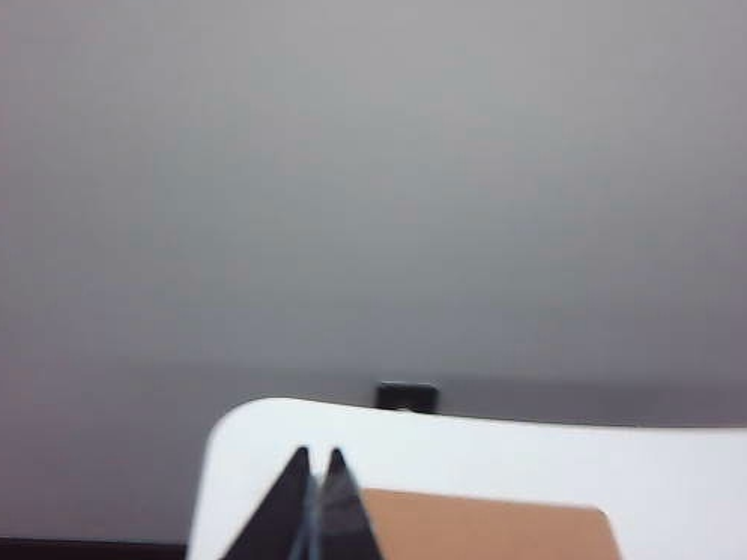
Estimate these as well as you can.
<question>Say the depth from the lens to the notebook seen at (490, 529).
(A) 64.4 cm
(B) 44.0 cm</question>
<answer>(B)</answer>
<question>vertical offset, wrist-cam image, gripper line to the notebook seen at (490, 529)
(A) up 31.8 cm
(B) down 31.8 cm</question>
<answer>(B)</answer>
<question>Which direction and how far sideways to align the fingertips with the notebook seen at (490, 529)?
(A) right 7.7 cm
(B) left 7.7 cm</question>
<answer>(A)</answer>
